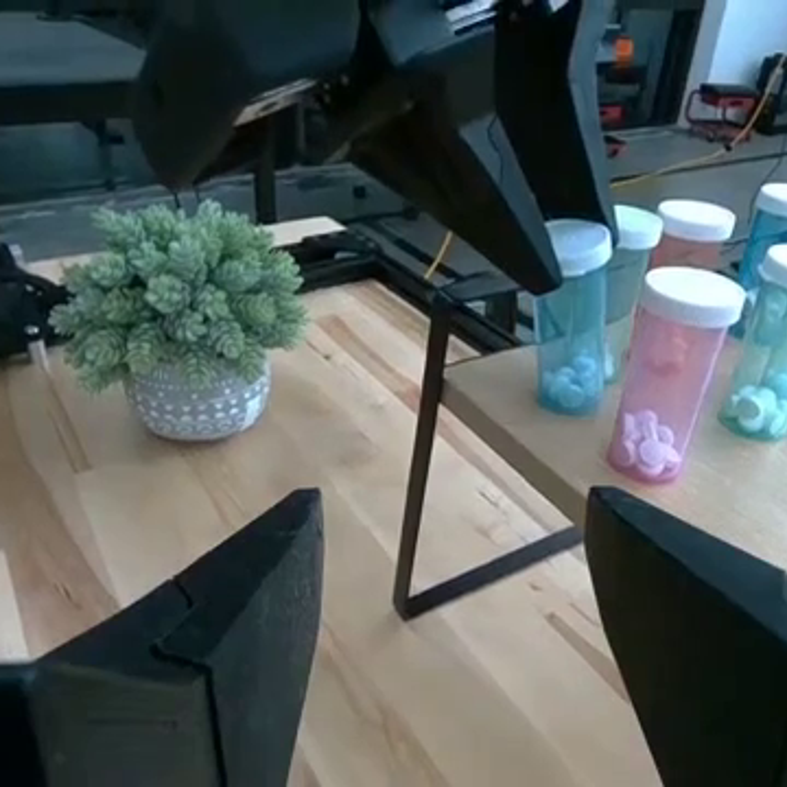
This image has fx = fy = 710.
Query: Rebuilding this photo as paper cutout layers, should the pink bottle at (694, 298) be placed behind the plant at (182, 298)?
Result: No
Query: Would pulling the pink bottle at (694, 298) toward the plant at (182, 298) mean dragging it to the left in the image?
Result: Yes
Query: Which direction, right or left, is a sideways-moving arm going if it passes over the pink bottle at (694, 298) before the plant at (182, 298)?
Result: Left
